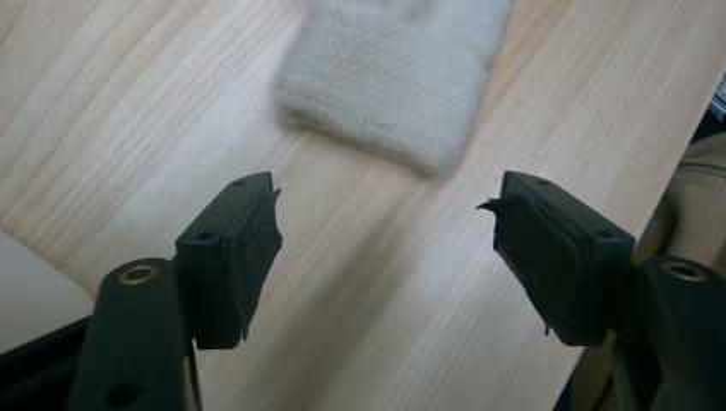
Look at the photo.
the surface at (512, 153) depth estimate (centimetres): 15.9
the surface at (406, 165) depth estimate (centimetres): 15.2
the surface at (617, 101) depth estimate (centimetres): 17.2
